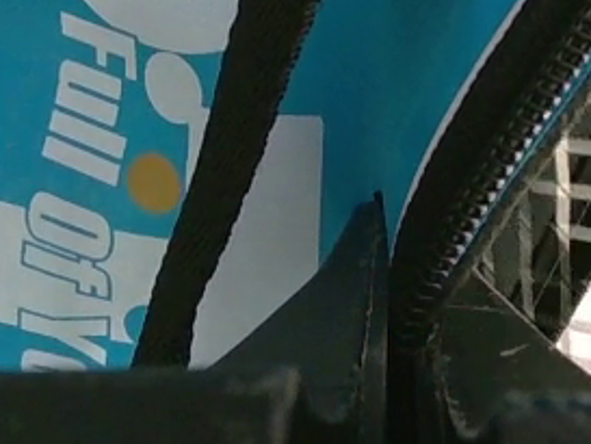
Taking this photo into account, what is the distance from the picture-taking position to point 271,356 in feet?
0.28

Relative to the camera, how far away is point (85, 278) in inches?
8.96

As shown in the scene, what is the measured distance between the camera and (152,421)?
0.115ft

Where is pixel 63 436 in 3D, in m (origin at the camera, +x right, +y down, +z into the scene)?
(-0.009, 0.008, 0.035)

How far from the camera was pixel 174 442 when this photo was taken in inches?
1.36

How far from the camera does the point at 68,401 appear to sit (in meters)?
0.04

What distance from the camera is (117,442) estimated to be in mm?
35

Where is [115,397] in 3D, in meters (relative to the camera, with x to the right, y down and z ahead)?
(-0.007, 0.007, 0.036)

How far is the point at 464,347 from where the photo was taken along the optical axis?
0.280ft

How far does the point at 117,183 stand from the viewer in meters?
0.21

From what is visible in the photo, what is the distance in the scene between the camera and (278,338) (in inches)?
3.59
